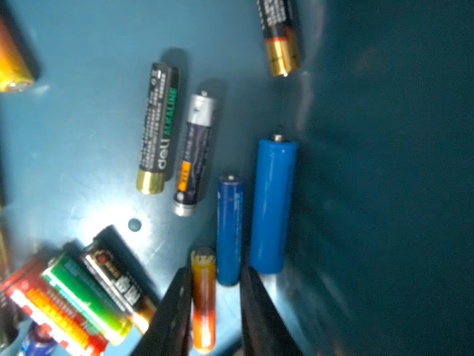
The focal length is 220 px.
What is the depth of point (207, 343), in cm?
9.2
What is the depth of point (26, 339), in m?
0.09
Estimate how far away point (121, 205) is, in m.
0.09
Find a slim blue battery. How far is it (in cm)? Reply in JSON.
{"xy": [231, 184], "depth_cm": 8.2}
